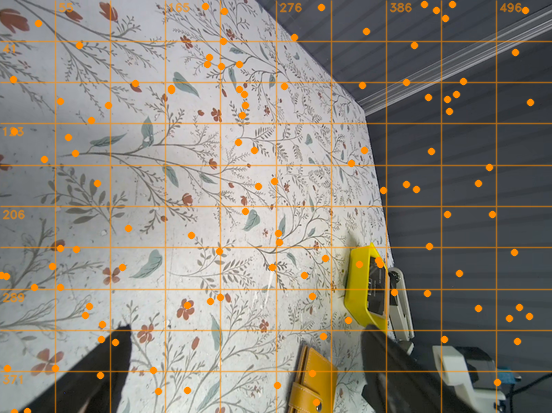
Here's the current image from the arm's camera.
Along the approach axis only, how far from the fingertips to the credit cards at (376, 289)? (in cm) Projected onto the approach axis, the distance from the fingertips to the credit cards at (376, 289) comes to 24.2 cm.
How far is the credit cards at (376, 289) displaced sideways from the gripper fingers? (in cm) The sideways correction needed to align the end effector with the credit cards at (376, 289) is 23.7 cm to the right.
